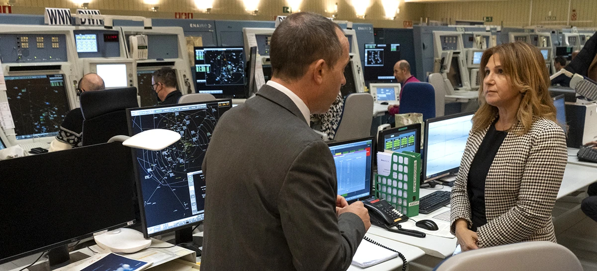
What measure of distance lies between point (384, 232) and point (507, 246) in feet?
4.30

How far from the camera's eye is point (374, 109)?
21.1ft

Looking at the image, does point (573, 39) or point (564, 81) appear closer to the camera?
point (564, 81)

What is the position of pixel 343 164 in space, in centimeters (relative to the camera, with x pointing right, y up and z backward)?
(22, -14, -241)

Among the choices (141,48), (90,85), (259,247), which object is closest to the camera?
(259,247)

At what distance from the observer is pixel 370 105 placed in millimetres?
5199

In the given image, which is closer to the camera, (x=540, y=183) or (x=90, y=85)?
(x=540, y=183)

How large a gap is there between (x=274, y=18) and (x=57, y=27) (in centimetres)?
813

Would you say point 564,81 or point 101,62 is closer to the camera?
point 101,62

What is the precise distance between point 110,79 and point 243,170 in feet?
14.4

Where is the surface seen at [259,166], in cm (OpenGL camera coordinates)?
(-9, -7, -110)

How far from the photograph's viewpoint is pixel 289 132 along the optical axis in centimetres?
111

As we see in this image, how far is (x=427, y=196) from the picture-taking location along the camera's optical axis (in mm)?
2785

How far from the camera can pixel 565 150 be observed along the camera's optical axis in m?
1.80

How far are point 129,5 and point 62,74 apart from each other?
6161 millimetres

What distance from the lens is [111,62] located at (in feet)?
16.5

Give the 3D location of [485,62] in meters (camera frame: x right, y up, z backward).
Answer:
(0.77, 0.30, -2.05)

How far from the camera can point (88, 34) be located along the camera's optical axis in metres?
5.02

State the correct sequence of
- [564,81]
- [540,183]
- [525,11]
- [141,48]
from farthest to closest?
[525,11] → [564,81] → [141,48] → [540,183]

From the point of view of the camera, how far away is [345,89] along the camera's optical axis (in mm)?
6977

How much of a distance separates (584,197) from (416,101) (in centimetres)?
189

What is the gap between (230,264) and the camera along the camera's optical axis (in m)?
1.18

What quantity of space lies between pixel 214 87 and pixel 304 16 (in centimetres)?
477
